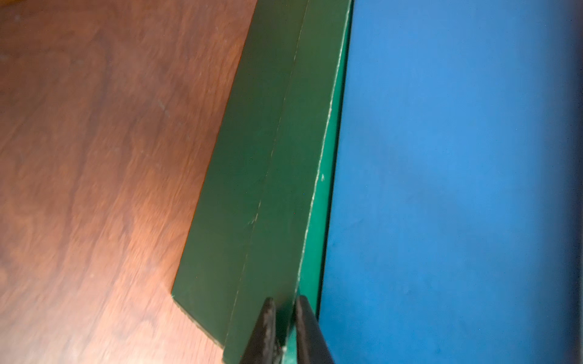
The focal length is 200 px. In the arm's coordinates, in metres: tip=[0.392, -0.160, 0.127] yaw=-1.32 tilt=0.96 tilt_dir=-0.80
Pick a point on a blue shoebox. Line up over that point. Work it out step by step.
Blue shoebox: at (442, 189)
Spot straight below the gripper: (221, 269)
Offset right in the image ≈ 0.042 m
Offset up in the image ≈ 0.049 m
Image right, in the arm's axes = (cos(yaw), sin(yaw)) = (cos(-1.32), sin(-1.32)) = (0.248, -0.969)
Image up, in the arm's axes = (-sin(yaw), cos(yaw)) = (0.969, 0.248)
Move = offset right × image right + offset up × image up = 0.042 × (0.248, -0.969) + 0.049 × (0.969, 0.248) = (0.058, -0.029) m
Goal = tip + move = (0.392, -0.160) + (0.058, -0.029) = (0.450, -0.189) m
Distance to move = √(0.058² + (-0.029)²) = 0.065 m
Lined up before moving (within 0.02 m)? 0.065 ≥ 0.02, so no
